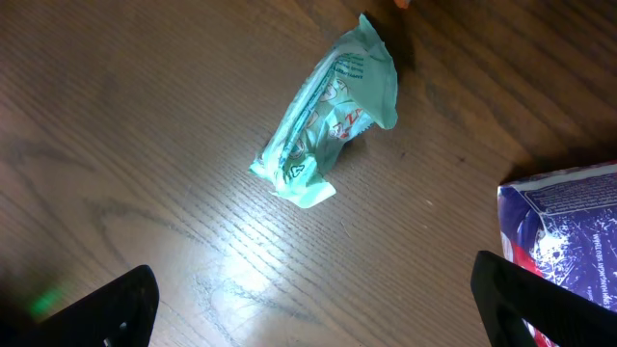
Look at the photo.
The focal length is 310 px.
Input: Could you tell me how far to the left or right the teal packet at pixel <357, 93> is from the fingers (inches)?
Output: The left-right offset of the teal packet at pixel <357, 93> with respect to the end effector is 1.0 inches right.
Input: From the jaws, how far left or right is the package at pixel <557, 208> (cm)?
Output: Measured left/right from the fingertips, the package at pixel <557, 208> sits 13.0 centimetres right.
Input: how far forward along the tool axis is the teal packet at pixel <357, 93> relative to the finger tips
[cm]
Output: The remaining forward travel before the fingers are even with the teal packet at pixel <357, 93> is 9.1 centimetres.
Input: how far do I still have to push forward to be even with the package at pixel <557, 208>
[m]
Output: To be level with the package at pixel <557, 208>, the gripper must still advance 0.067 metres.
